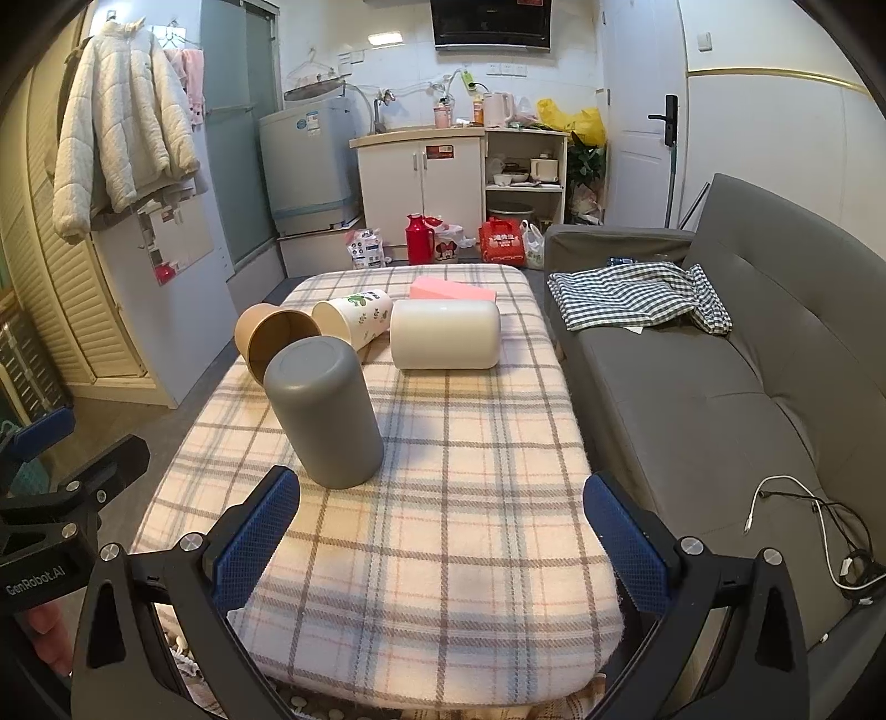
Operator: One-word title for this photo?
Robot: Tabletop
Operator: How much jaw opening does the cream cup seen at column 446, row 332 require? Report lengths in inches. Leave out the unit.
Robot: 2.7
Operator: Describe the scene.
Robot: A small room has a table covered with a plaid cloth, with several cups and cylindrical containers on it. A sofa stands on the right, and a low cabinet with shelves is at the back. Gripper jaws reach in from the lower edges of the picture.
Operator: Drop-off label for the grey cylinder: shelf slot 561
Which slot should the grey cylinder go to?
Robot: Shelf slot 561
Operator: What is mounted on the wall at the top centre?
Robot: A flat black screen, like a TV
